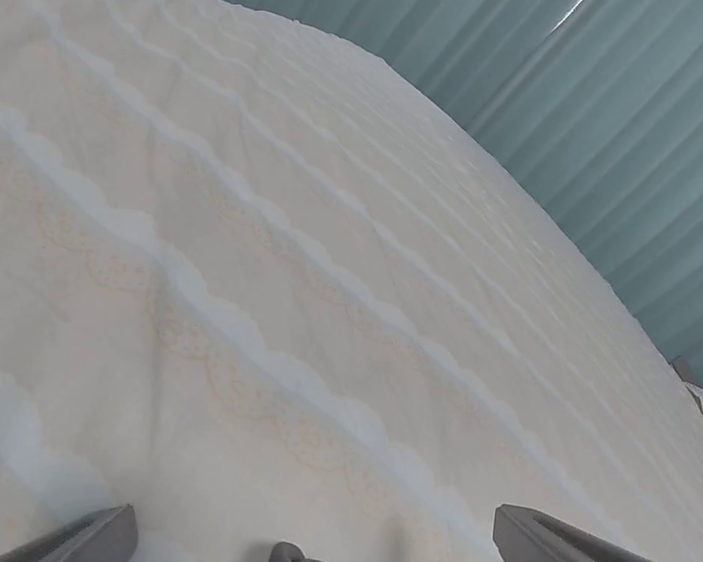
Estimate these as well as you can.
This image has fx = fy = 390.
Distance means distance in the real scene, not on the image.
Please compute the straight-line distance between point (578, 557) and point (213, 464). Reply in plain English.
It comes to 0.09 m.
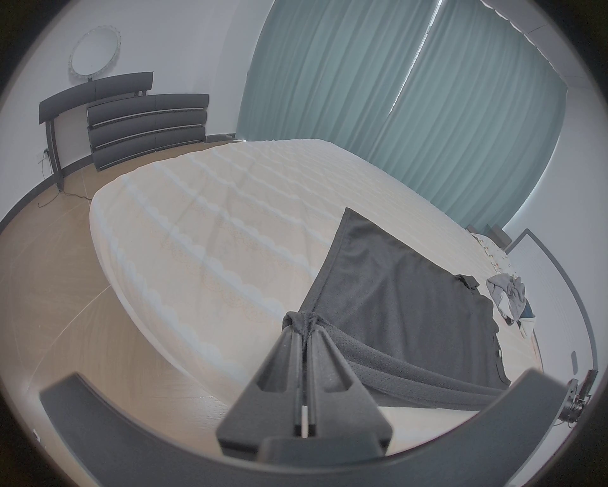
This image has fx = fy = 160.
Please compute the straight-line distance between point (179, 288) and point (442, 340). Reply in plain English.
It comes to 0.39 m.
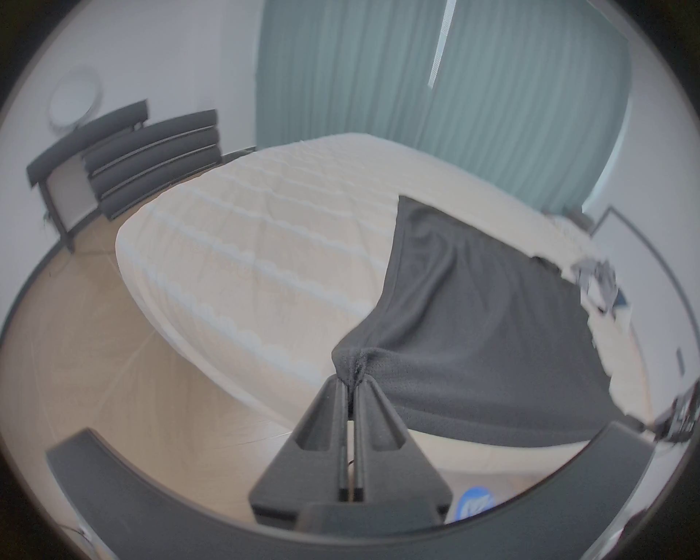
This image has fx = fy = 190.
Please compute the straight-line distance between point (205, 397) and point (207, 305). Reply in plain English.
It comes to 0.48 m.
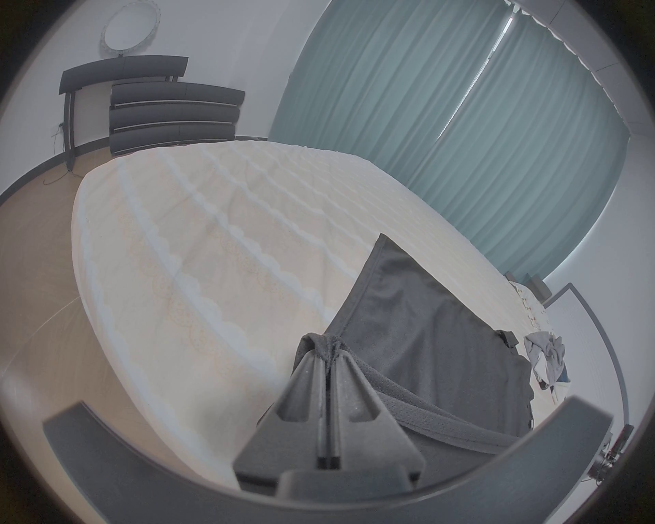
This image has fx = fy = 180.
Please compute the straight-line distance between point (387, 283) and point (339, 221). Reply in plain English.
It comes to 0.14 m.
